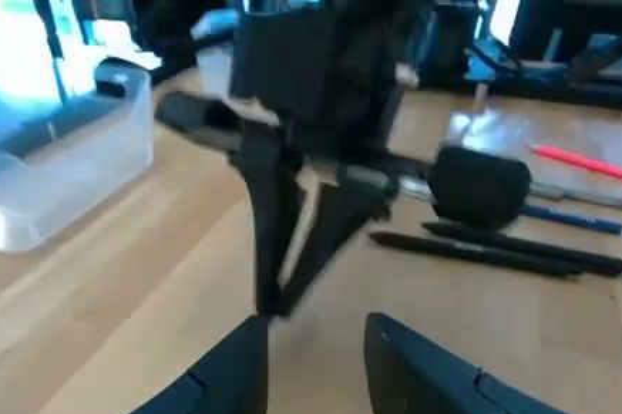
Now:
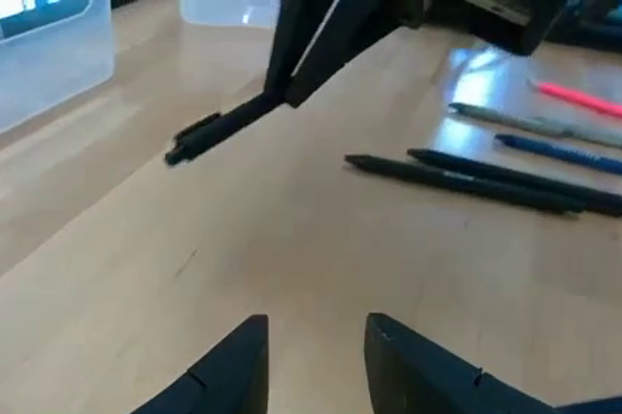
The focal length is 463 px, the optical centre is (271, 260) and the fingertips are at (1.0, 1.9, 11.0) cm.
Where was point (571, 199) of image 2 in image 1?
[570, 263]
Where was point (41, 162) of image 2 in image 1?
[105, 251]
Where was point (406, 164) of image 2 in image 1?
[422, 238]
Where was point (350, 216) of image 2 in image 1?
[377, 292]
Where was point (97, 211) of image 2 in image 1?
[157, 296]
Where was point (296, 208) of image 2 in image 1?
[327, 286]
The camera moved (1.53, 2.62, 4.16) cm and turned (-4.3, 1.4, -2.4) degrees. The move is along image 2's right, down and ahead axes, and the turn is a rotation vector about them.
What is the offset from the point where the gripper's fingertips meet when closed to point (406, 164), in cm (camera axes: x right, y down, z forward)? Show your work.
In image 1: (422, 238)
Lens distortion: small
Corrected for the turn = (422, 238) rotated by (4.3, -1.4, 2.4) degrees = (412, 209)
Parallax in y = 209 − 164 = 45 px
Pixels from centre = 209 − 260 = -51 px
Depth = (focal length × move down − pixels from centre × move ahead) ÷ parallax = (463 × 2.62 − (-51) × 4.16) ÷ 45 = (1213.06 − (-212.16)) ÷ 45 = 1425.22 ÷ 45 = 31.7 cm
Right of the camera = (x − centre x) × depth ÷ focal length = (406 − 271) × 31.7 ÷ 463 = 9.2 cm
Down from the camera = (y − centre y) × depth ÷ focal length = (164 − 260) × 31.7 ÷ 463 = -6.6 cm
Offset = (right, down, depth) − fingertips = (9.2, -6.6, 31.7) − (1.0, 1.9, 11.0) = (8.2, -8.5, 20.7) cm
Is that point where the fingertips would close? no
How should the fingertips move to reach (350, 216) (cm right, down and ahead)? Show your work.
In image 1: (377, 292)
Lens distortion: small
Corrected for the turn = (377, 292) rotated by (4.3, -1.4, 2.4) degrees = (364, 261)
Parallax in y = 261 − 216 = 45 px
Pixels from centre = 261 − 260 = 1 px
Depth = (focal length × move down − pixels from centre × move ahead) ÷ parallax = (463 × 2.62 − 1 × 4.16) ÷ 45 = (1213.06 − 4.16) ÷ 45 = 1208.9 ÷ 45 = 26.9 cm
Right of the camera = (x − centre x) × depth ÷ focal length = (350 − 271) × 26.9 ÷ 463 = 4.6 cm
Down from the camera = (y − centre y) × depth ÷ focal length = (216 − 260) × 26.9 ÷ 463 = -2.6 cm
Offset = (right, down, depth) − fingertips = (4.6, -2.6, 26.9) − (1.0, 1.9, 11.0) = (3.6, -4.5, 15.9) cm
Is that point where the fingertips would close? no
